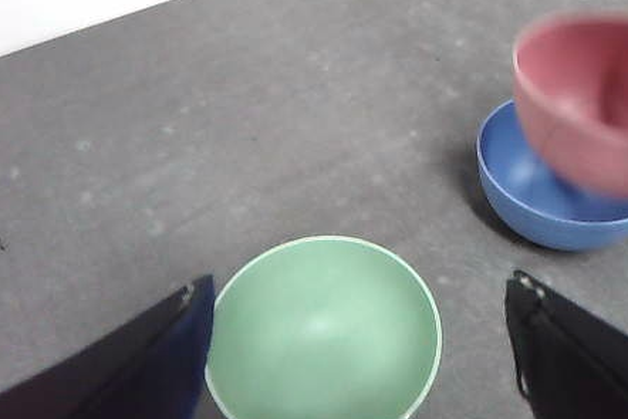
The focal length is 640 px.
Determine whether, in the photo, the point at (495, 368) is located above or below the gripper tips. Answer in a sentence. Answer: In the photo, the point at (495, 368) is below the gripper tips.
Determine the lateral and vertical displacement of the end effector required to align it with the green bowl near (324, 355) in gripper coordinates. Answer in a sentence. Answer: The gripper should go 26 millimetres left and 216 millimetres down.
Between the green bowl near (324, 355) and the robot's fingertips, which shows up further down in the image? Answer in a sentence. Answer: In the image, the green bowl near (324, 355) appears further down.
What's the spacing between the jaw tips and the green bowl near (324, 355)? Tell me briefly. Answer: Approximately 344 millimetres.
